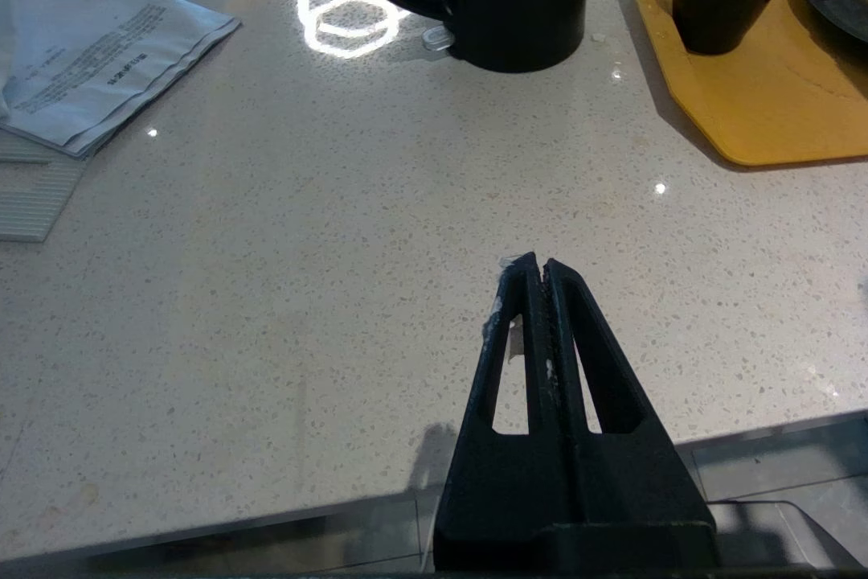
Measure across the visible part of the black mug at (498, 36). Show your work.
True size ≈ 15.1 cm
Endpoints: (425, 36), (583, 36)
Size in the image = 583 − 425 = 158 px
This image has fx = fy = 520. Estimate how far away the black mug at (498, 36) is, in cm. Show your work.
Distance = focal length × true size ÷ size in the image = 520 × 15.1 ÷ 158 = 49.7 cm
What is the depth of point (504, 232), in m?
0.400
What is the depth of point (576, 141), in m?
0.444
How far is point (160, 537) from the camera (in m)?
0.304
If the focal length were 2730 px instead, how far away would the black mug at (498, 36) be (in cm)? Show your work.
Distance = focal length × true size ÷ size in the image = 2730 × 15.1 ÷ 158 = 260.9 cm
